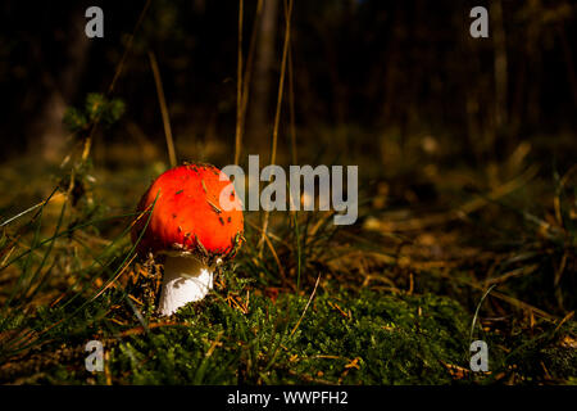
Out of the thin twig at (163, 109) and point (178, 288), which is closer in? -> point (178, 288)
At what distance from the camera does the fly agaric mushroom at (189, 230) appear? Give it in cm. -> 25.3 cm
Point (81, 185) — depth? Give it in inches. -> 13.5 in
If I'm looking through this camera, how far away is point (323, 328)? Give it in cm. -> 28.0 cm
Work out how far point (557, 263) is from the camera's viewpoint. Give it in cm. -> 36.8 cm
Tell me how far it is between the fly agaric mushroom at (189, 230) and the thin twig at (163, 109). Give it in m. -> 0.159 m
